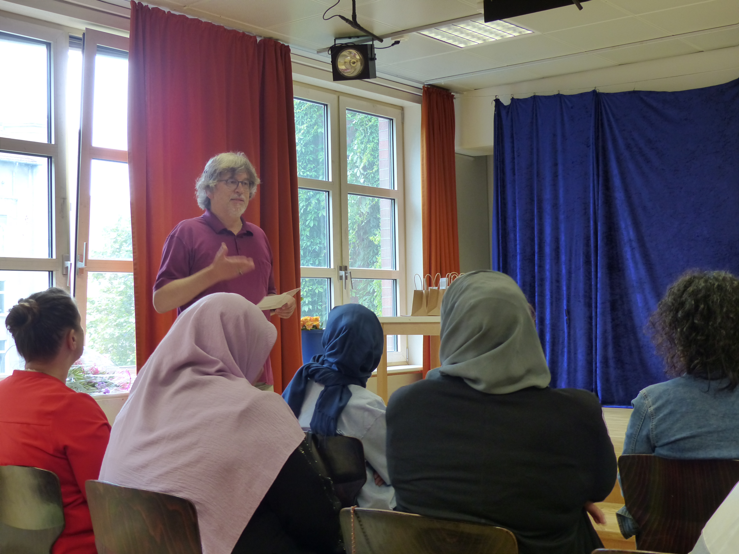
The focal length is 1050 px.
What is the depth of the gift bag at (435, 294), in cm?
669.3
